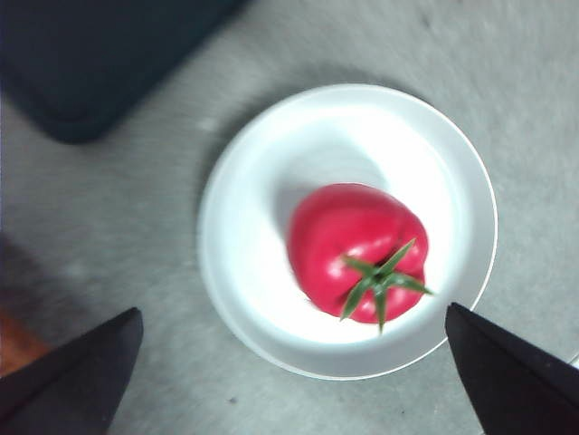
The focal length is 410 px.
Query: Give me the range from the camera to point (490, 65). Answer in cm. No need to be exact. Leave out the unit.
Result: 25
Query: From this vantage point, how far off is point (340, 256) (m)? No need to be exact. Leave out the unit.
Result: 0.20
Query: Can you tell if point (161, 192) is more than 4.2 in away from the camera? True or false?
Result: true
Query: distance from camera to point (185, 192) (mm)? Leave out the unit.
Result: 256
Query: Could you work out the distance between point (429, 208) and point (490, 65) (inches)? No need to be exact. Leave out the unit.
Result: 4
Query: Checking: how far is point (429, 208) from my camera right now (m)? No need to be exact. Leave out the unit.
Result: 0.26
